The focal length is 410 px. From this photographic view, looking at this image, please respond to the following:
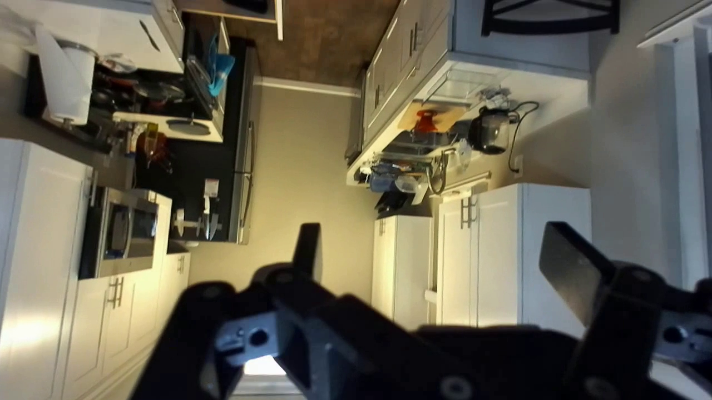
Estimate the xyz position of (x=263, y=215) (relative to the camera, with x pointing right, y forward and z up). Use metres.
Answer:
(-0.965, 4.165, -0.144)

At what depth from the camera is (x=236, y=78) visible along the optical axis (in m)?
3.510

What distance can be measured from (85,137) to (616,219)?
2543 mm

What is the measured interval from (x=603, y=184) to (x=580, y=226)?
199 millimetres

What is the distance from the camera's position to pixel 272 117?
428.7cm

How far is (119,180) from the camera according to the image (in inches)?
101.76

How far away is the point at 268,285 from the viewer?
0.112 metres

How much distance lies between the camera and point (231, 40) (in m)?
3.519

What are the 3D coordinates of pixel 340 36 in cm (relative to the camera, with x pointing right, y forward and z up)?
(-14.4, 330.3, 133.1)

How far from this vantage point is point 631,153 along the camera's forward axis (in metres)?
1.598

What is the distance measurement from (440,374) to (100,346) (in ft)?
7.902

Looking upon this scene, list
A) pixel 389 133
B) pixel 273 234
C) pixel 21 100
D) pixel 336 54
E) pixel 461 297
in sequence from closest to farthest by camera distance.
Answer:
pixel 21 100
pixel 461 297
pixel 389 133
pixel 336 54
pixel 273 234

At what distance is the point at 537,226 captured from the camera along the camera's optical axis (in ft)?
5.713

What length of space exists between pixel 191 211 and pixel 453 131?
2.138m

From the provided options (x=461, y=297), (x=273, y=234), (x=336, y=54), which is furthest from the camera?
(x=273, y=234)

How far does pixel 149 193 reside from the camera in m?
2.514

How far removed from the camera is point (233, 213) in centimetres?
337.8

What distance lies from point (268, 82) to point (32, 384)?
345.1 centimetres

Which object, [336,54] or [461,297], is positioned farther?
[336,54]

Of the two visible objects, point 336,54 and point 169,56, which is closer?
point 169,56

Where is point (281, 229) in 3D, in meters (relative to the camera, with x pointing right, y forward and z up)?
(-0.793, 4.184, -0.293)

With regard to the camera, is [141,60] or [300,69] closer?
[141,60]

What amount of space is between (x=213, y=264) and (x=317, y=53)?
7.392ft
